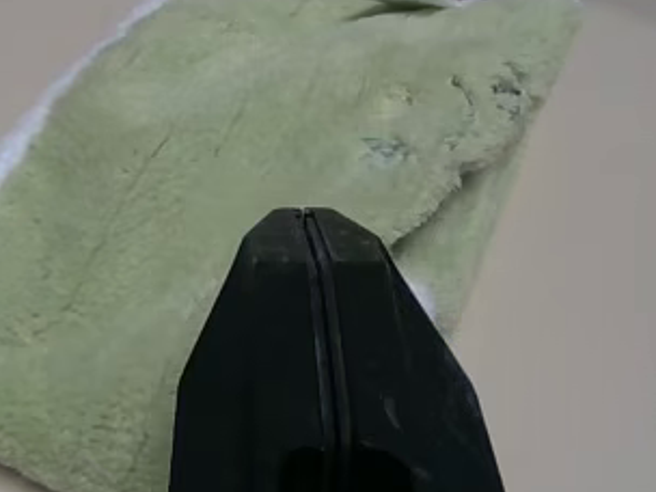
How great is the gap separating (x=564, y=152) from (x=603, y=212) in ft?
0.090

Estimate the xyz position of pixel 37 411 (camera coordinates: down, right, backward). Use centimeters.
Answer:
(3.2, -5.6, -16.4)

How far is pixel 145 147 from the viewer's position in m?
0.201

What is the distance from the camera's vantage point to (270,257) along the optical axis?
0.102m

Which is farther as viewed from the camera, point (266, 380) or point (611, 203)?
point (611, 203)

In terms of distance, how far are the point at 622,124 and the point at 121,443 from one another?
0.631 feet

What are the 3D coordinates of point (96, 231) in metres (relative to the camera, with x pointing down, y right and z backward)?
(-0.003, -0.054, -0.194)

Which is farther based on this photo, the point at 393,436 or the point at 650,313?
the point at 650,313

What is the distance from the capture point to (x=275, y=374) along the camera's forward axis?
0.086 meters

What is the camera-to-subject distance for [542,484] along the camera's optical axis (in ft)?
0.618

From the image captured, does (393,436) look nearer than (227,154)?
Yes

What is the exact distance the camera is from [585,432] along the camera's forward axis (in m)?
0.197

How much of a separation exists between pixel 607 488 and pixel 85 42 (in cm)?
21.8

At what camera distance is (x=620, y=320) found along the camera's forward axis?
22.0 cm

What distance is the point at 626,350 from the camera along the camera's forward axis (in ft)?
0.701

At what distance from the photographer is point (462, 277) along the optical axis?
0.214m

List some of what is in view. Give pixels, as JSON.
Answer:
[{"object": "towel", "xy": [242, 206]}]
